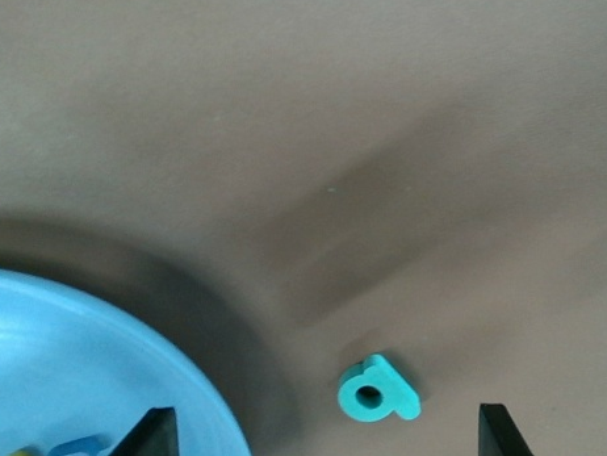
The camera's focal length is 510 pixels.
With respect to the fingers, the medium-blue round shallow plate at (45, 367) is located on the left.
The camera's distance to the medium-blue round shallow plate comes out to 19.2 cm.
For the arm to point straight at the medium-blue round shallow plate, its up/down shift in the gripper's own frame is 0.5 cm up.
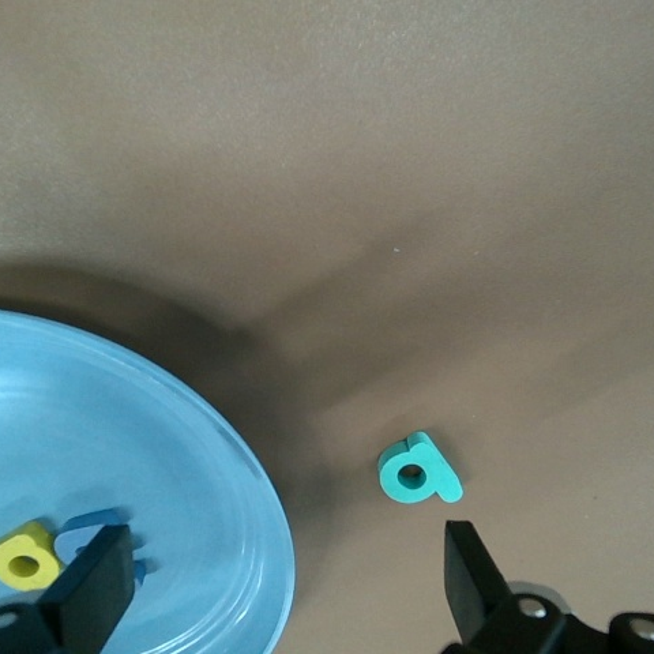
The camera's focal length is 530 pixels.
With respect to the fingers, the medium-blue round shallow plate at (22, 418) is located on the left.
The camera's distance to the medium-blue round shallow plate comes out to 18.3 cm.
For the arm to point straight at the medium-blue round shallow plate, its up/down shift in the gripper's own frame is 3.1 cm up.
